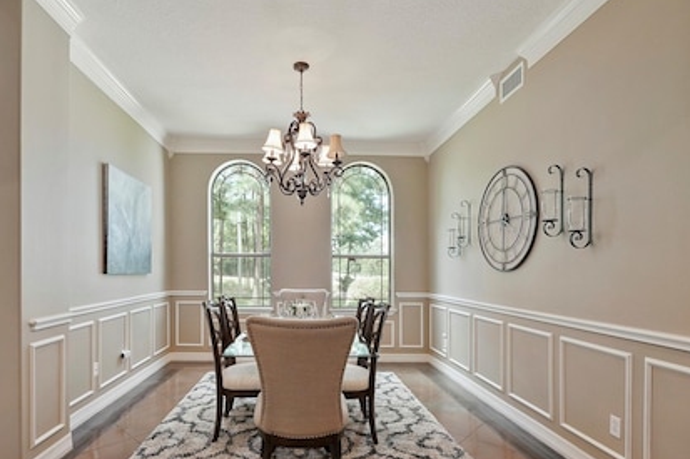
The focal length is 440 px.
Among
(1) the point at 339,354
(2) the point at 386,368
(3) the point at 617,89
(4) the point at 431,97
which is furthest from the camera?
(2) the point at 386,368

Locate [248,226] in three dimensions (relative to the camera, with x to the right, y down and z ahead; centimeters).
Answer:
(-135, -2, 589)

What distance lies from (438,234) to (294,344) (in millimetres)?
3860

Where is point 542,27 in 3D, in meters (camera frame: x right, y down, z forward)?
(1.30, -1.34, 3.25)

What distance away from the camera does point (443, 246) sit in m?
5.39

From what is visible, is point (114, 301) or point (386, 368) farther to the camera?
point (386, 368)

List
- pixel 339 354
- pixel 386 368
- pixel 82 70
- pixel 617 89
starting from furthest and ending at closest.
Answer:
pixel 386 368
pixel 82 70
pixel 617 89
pixel 339 354

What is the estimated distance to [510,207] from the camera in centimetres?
374

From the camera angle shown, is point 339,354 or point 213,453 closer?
point 339,354

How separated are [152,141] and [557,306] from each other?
14.6 feet

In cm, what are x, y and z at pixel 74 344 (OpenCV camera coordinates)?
(-207, 88, 308)

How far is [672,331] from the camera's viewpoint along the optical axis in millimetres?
2141

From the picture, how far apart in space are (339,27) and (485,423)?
123 inches

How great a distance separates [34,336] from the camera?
2.30m

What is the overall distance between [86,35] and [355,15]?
6.28 feet

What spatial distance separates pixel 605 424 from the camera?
251cm

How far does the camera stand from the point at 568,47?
3079 millimetres

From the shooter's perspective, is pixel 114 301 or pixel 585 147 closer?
pixel 585 147

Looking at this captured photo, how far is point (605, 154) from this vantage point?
2671mm

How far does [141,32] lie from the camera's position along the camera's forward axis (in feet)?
10.1

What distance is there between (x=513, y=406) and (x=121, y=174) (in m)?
3.96

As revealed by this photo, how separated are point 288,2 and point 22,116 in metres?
1.68

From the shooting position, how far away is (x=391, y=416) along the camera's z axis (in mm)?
3459
